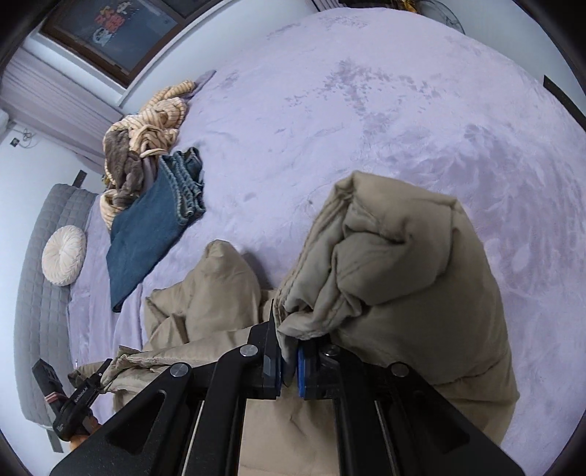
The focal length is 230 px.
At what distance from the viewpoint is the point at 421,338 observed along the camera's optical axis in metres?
0.077

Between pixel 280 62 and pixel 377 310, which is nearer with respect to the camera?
pixel 377 310

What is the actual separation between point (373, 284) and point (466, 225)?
0.054 m

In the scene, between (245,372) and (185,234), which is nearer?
(245,372)

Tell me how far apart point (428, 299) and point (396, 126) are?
255 mm

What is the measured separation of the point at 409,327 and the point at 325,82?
447mm

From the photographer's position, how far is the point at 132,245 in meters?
0.472

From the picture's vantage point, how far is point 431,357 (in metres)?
0.079

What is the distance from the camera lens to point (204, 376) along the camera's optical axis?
6.5 centimetres

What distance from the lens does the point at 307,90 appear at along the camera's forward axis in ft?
1.183

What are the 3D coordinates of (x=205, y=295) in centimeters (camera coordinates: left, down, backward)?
(7.9, 4.5, -20.3)

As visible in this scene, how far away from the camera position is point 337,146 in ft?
0.897

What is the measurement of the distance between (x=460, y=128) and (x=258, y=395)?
0.310m

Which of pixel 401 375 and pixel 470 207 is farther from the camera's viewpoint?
pixel 470 207

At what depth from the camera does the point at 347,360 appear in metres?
0.070

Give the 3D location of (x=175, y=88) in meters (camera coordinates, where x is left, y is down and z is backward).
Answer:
(0.501, -0.720, -0.716)

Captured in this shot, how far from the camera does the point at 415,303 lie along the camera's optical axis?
7.5cm

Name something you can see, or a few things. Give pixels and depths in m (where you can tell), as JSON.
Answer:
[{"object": "grey headboard", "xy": [40, 293]}, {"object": "collar", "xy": [219, 278], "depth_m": 0.209}, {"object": "jacket", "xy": [396, 271], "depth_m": 0.065}]
